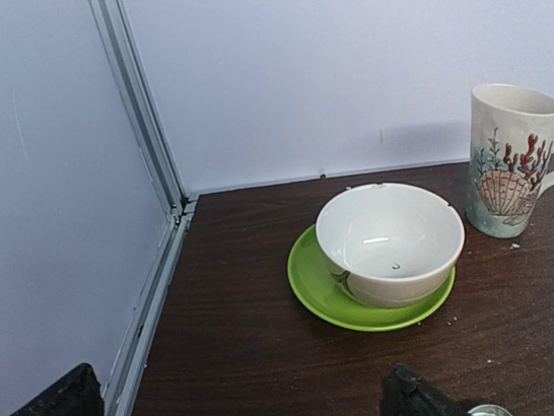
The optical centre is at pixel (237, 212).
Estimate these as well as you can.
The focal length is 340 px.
Locate the shell-print mug relative to the gripper fingertips. Express the answer as x, y, z in cm on the camera axes x right, y down, z forward. [22.4, -13.0, 11.8]
